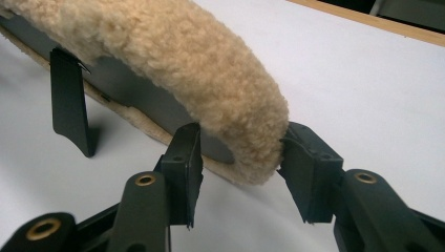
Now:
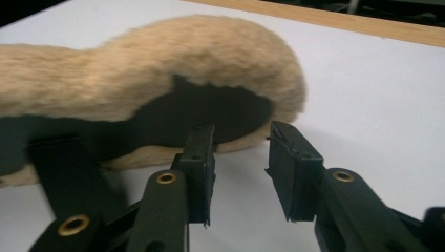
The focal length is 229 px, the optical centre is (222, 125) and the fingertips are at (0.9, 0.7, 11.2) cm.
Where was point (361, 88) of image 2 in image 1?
[382, 73]
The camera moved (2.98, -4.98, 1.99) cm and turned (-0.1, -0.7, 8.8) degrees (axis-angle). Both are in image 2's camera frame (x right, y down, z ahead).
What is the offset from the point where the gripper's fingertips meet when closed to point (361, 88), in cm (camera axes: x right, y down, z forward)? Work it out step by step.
Same point in image 1: (382, 73)
Lens distortion: small
Without the rotation = (382, 73) rotated by (0.1, 0.7, -8.8) degrees = (376, 48)
Parallax in y = 48 - 88 = -40 px
Pixels from centre = 48 - 125 = -77 px
Depth = (focal length × move down - pixels from centre × move ahead) / parallax = (229 × (-4.98) - (-77) × 1.99) / (-40) = (-1140.42 - (-153.23)) / (-40) = -987.19 / (-40) = 24.7 cm
Right of the camera ≈ 15.2 cm
Down from the camera ≈ -4.0 cm
Offset = (right, down, depth) - fingertips = (15.2, -4.0, 24.7) - (0.9, 0.7, 11.2) = (14.3, -4.7, 13.5) cm
Would the fingertips close on that exact spot? no
